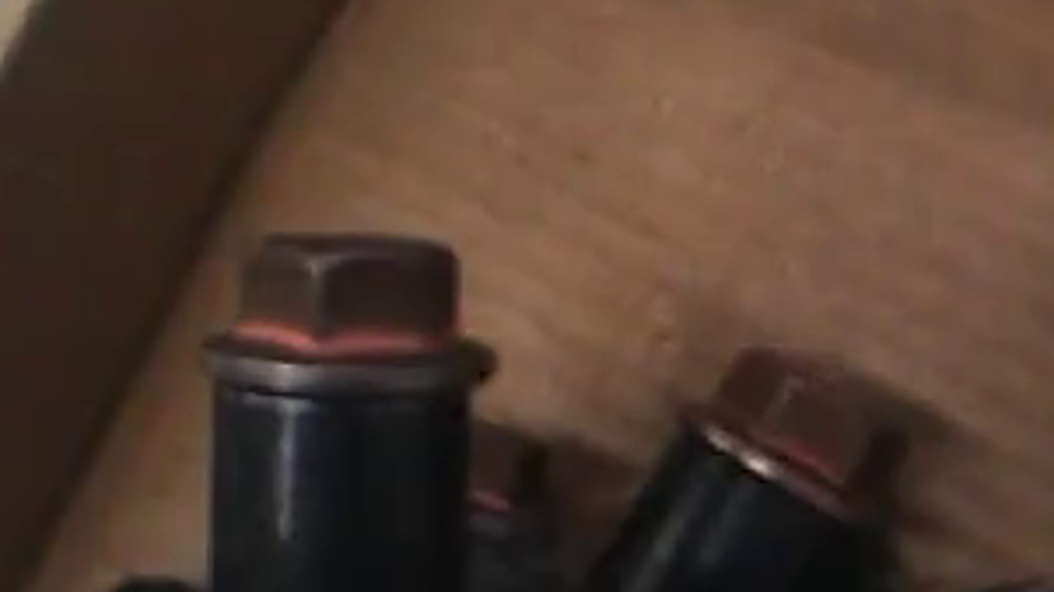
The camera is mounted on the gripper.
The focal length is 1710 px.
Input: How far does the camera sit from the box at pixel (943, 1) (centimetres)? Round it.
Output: The distance from the camera to the box at pixel (943, 1) is 16 centimeters.
